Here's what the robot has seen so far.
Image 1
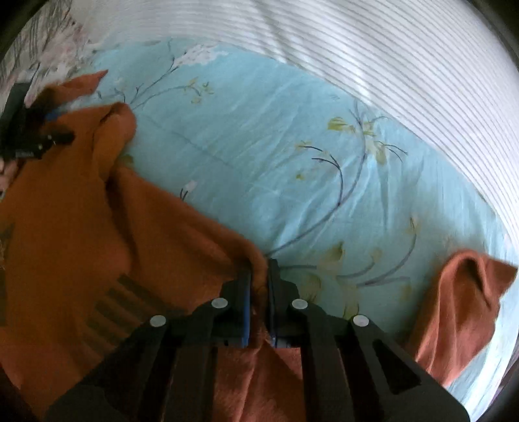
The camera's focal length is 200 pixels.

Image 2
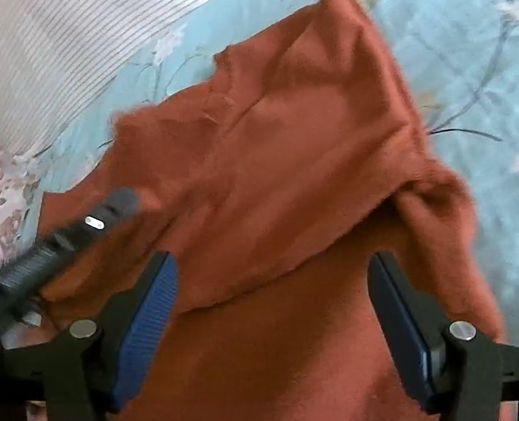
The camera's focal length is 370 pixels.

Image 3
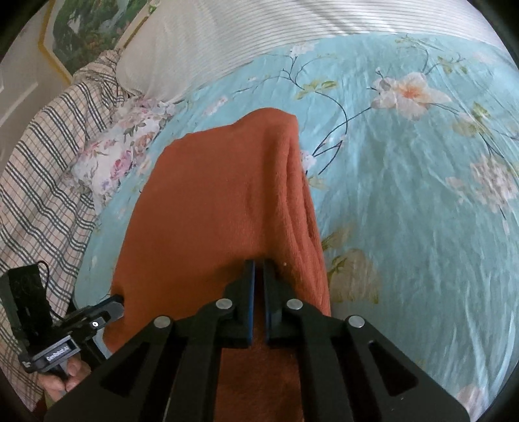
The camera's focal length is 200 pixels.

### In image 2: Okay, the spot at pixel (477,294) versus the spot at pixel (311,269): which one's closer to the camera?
The spot at pixel (477,294).

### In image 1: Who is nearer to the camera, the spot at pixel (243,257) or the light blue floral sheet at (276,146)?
The spot at pixel (243,257).

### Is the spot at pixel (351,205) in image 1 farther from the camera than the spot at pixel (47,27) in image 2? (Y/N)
N.

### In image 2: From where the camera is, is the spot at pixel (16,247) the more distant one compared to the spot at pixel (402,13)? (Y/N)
Y.

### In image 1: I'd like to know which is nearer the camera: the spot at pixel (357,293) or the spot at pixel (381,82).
The spot at pixel (357,293).

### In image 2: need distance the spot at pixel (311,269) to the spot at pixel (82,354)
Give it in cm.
Approx. 13.4cm.

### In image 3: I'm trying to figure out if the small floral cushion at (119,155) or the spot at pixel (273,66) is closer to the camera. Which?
The spot at pixel (273,66).

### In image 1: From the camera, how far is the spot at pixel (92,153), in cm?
Approx. 13.0cm.

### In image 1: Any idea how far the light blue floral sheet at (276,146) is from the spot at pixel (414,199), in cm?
Approx. 14.0cm.

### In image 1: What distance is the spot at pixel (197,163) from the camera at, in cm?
Approx. 16.0cm.

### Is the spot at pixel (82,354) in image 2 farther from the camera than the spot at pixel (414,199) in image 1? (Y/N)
N.

